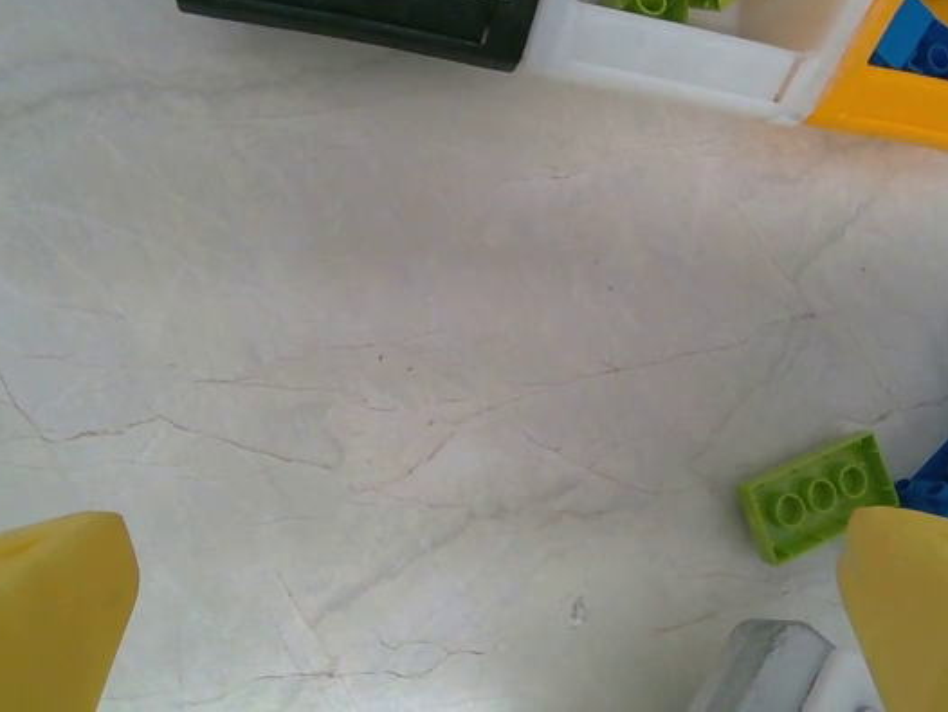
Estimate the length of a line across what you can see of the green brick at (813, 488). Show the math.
True size ~ 3.5 cm
Edge pixels: (800, 457), (834, 536)
Size in the image = sqrt((834 - 800)**2 + (536 - 457)**2) = 86 px
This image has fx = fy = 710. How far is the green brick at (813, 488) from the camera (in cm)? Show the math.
Depth = focal length * true size / size in the image = 710 * 3.5 / 86 = 28.9 cm
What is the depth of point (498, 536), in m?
0.26
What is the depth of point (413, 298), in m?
0.26
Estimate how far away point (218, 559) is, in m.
0.23
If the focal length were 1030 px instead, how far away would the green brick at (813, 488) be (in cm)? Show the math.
Depth = focal length * true size / size in the image = 1030 * 3.5 / 86 = 41.9 cm
